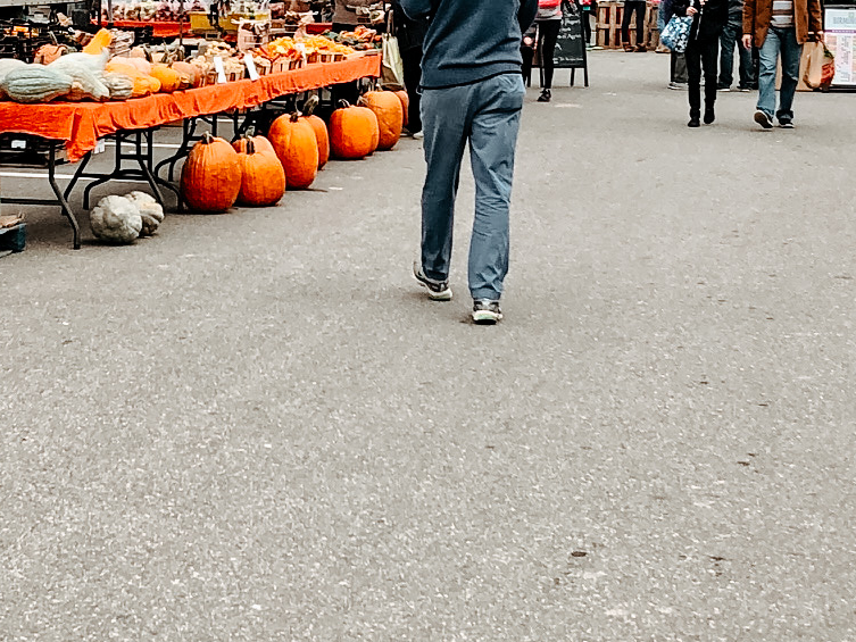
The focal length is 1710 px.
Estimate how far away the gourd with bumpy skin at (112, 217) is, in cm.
999.2
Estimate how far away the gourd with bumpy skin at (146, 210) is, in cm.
1043.8
